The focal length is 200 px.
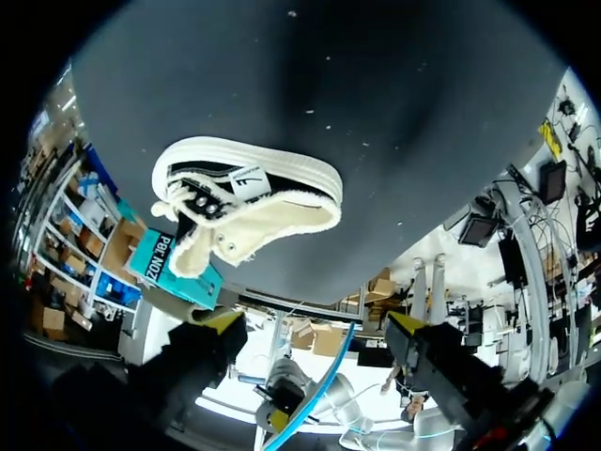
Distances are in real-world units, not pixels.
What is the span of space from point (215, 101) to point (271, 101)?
0.205 feet

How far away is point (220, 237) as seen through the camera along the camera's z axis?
22.4 centimetres

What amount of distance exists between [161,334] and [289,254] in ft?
12.823

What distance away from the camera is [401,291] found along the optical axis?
2.559 meters

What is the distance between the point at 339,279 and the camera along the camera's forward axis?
1.645 ft

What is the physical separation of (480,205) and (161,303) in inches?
106.56

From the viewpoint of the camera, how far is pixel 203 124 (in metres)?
0.169

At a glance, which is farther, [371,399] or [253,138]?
[371,399]

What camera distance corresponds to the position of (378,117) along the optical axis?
14.3 cm

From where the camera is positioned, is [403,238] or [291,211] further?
[403,238]

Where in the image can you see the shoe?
(244, 212)

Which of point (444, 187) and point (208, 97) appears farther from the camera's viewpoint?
point (444, 187)

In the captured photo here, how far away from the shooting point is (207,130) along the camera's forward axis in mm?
176

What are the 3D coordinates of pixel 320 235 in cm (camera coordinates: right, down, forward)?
(1.2, -0.8, 33.1)

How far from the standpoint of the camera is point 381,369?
2701mm

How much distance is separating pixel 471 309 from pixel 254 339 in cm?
385.5

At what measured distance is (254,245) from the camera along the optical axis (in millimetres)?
230

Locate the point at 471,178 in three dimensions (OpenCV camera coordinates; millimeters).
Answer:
(181, -70, 163)
